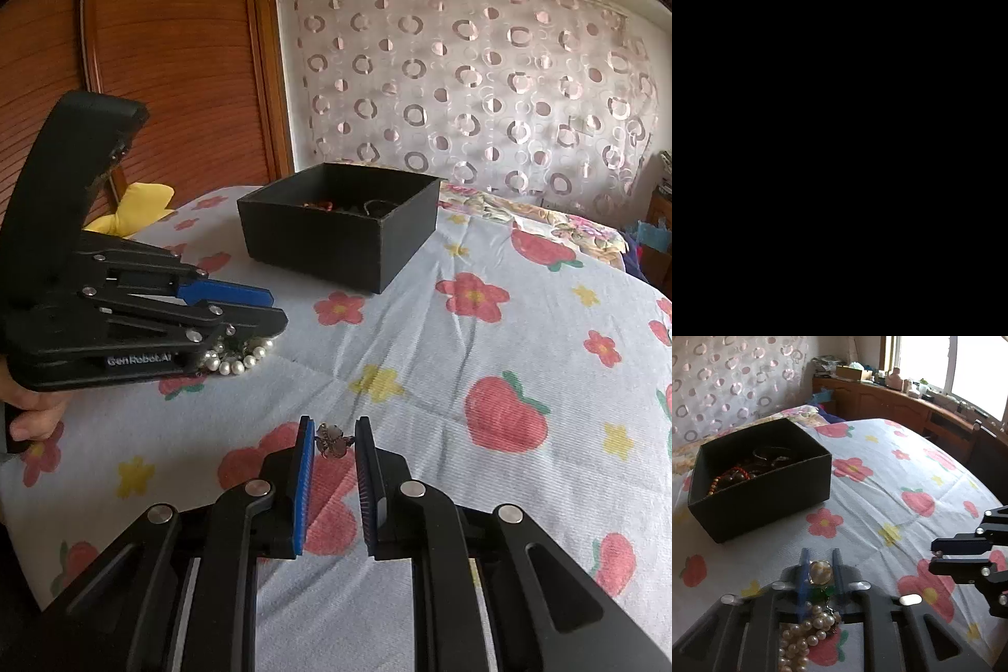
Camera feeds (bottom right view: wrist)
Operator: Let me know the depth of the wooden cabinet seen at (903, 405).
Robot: 112 centimetres
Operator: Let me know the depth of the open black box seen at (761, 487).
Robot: 12 centimetres
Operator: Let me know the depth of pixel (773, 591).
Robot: 7 centimetres
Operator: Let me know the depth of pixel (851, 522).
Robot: 16 centimetres
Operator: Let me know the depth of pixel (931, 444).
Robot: 33 centimetres
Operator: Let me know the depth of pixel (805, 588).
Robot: 8 centimetres
